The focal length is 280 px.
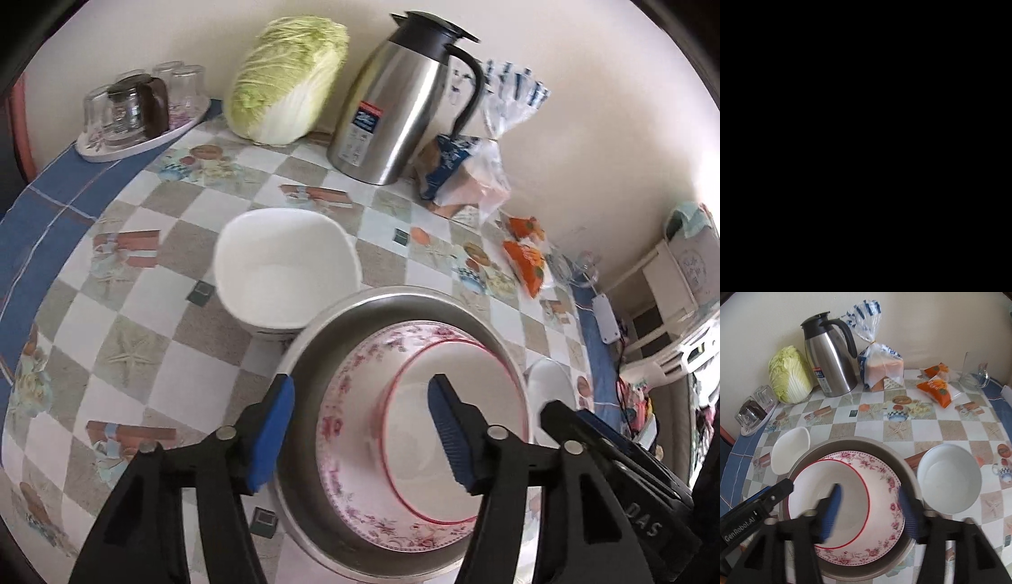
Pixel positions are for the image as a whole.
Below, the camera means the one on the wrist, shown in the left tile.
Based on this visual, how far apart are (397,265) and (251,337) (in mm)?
185

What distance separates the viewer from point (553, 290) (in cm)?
44.5

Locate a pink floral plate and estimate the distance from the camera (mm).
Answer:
[351, 404], 185 mm

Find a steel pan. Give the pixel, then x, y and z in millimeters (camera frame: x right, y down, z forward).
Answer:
(315, 341), at (-28, 21, 175)

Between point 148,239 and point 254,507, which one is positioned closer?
point 254,507

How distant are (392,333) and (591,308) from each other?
61.3 centimetres

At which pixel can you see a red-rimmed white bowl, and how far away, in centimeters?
[472,382], 17.4 centimeters

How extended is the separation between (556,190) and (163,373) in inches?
28.10

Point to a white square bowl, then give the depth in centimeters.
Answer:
(283, 270), 26.1 centimeters

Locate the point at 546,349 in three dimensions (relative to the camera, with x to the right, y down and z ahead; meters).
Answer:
(0.292, 0.063, 0.356)

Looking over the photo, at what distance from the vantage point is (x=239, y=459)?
6.5cm

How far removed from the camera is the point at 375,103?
284mm

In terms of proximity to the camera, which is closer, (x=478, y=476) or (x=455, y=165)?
(x=478, y=476)

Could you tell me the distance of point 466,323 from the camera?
0.230 metres

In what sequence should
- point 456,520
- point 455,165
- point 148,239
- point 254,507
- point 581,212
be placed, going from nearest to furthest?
point 456,520, point 254,507, point 148,239, point 455,165, point 581,212

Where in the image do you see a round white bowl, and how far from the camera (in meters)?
(548, 382), 0.275 meters

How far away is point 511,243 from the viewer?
0.402 metres

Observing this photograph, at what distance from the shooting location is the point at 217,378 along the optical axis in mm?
197

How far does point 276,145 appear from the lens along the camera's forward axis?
0.359 meters

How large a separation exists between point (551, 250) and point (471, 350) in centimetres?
49.4

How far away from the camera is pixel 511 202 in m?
0.502

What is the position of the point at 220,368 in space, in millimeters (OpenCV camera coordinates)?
(-113, 49, 202)
